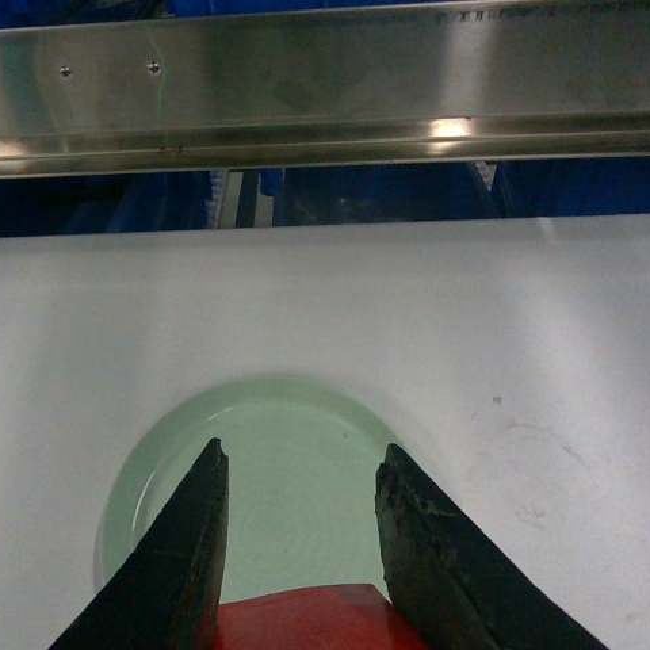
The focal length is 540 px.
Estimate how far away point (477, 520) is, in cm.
30.8
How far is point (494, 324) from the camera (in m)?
0.392
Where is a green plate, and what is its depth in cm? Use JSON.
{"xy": [264, 448], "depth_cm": 34.0}
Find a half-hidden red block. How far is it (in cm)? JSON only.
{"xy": [305, 619], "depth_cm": 8.0}
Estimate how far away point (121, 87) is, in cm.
34.5
